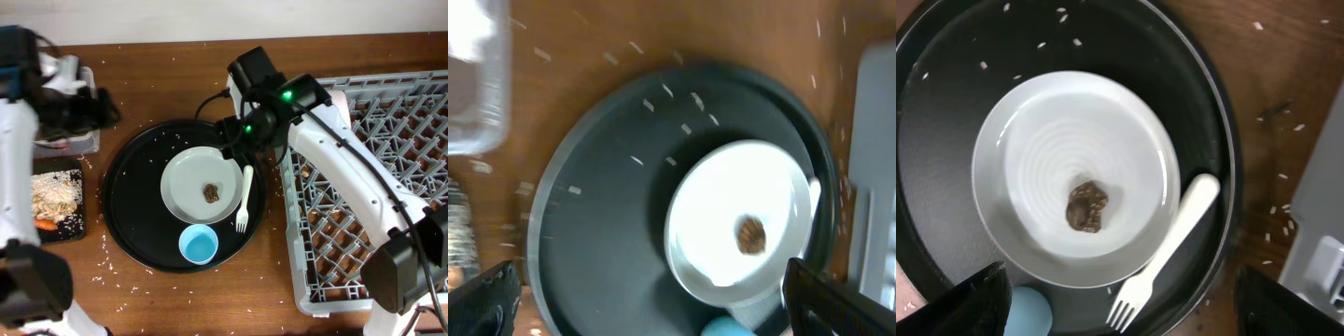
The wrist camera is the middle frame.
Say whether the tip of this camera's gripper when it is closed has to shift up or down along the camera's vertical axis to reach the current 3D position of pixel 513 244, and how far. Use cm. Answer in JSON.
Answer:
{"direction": "down", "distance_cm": 3.7}

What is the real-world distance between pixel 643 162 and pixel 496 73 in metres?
0.153

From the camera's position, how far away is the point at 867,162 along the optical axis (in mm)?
393

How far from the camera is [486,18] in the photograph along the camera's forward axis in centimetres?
22.8

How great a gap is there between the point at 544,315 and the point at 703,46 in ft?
1.016

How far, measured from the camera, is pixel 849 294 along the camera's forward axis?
72 mm

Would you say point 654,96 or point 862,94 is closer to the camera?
point 654,96

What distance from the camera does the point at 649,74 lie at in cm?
30.0

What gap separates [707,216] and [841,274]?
0.804 feet

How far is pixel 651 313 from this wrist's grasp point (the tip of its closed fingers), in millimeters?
270

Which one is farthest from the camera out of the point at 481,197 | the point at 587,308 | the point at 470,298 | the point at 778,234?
the point at 778,234

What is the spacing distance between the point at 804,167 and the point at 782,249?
10.5 cm

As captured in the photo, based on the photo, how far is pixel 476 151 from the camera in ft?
0.830

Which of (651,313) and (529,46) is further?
(651,313)

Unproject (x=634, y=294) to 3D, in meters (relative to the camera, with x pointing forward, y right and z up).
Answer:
(0.322, -0.040, -0.135)

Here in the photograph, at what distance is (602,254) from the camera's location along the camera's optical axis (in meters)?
0.302

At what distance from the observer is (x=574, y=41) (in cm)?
27.2

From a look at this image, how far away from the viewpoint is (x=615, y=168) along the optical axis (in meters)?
0.295

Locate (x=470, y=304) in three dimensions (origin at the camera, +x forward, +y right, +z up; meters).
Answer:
(0.068, -0.048, -0.032)

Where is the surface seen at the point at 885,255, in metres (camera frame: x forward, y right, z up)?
(0.380, 0.258, -0.106)

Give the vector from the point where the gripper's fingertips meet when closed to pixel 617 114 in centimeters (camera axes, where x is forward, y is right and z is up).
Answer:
(19.3, -4.6, 8.5)

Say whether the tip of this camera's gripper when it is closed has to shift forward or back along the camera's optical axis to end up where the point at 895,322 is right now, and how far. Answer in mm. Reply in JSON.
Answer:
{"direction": "back", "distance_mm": 34}

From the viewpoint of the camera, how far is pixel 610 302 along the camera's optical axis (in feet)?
1.024

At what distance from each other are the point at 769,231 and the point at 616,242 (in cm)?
18.7

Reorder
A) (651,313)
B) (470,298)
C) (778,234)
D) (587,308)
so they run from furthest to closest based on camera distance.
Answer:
1. (778,234)
2. (651,313)
3. (587,308)
4. (470,298)

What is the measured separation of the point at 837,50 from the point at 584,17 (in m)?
0.306

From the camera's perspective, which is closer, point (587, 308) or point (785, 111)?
point (587, 308)
